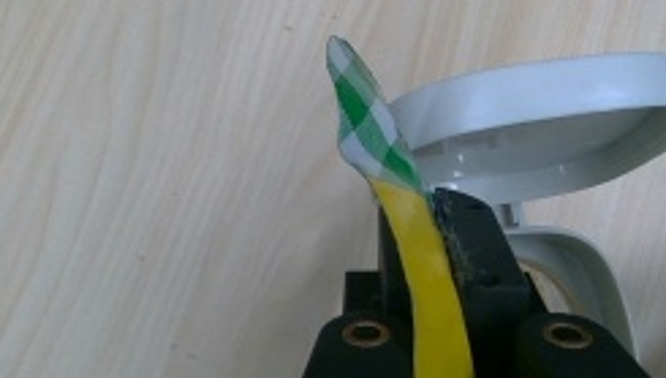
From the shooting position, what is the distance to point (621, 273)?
275mm

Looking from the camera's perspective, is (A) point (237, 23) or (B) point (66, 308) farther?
(A) point (237, 23)

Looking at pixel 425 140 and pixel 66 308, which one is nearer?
pixel 425 140

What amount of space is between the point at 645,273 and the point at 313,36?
20.2 centimetres

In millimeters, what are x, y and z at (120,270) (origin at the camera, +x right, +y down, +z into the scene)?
(-100, 39, 288)

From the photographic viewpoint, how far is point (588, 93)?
0.355 feet

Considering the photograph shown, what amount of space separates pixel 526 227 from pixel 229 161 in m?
0.16

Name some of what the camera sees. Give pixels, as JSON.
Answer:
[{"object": "white cup", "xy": [547, 126]}]

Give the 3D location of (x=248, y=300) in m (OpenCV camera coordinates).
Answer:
(-0.039, 0.053, 0.282)

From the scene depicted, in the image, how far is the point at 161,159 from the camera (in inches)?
11.68

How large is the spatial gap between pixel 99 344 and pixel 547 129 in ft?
0.76

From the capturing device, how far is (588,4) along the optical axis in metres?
0.30

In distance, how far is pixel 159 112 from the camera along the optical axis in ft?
0.99

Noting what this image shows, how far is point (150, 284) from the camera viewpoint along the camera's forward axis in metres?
0.29

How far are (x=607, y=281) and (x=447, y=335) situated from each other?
122 millimetres

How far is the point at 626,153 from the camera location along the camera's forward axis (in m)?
0.15

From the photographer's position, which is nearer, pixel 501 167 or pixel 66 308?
pixel 501 167

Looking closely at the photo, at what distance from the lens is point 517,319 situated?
0.08m
